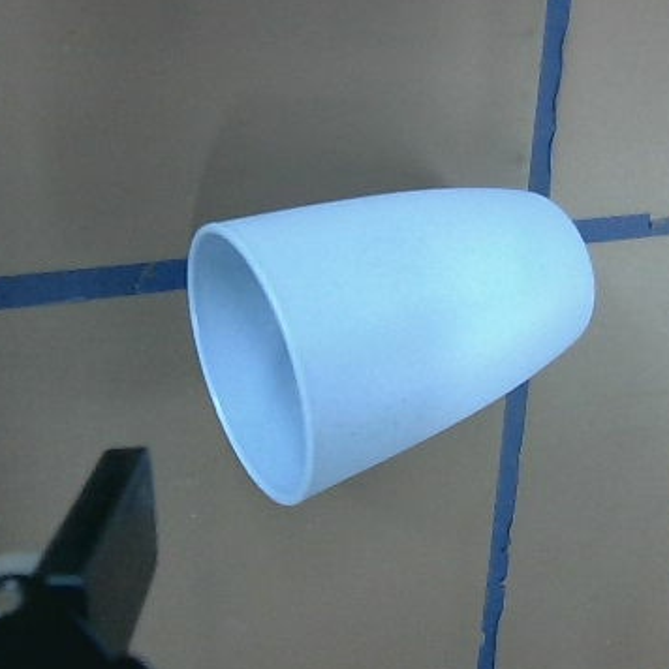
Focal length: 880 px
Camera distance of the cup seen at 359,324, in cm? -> approx. 21.4 centimeters
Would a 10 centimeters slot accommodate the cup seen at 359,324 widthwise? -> yes
